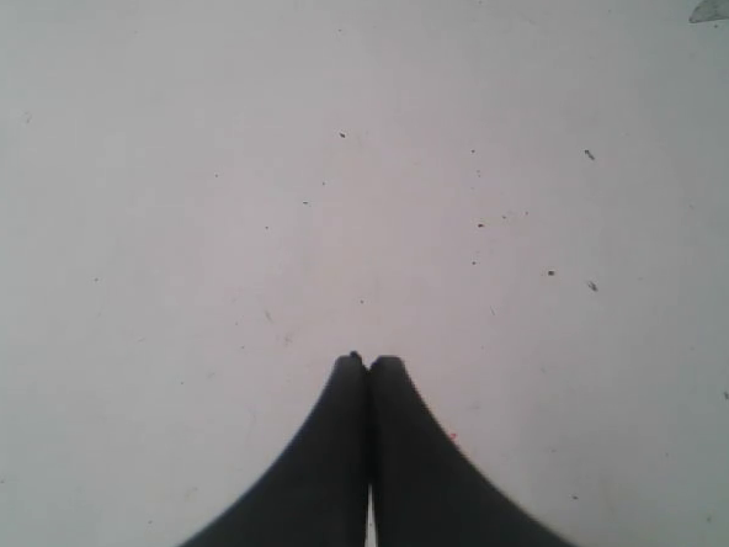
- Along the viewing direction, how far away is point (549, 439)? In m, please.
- Somewhere near 0.228m.
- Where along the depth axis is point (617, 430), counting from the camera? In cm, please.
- About 22.4cm.
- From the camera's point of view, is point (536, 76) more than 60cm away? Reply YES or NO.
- NO
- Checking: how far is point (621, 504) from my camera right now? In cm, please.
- Roughly 21.1cm from the viewpoint.
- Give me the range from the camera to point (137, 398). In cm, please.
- 28.3cm, roughly.
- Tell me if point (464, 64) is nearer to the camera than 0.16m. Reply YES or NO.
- NO
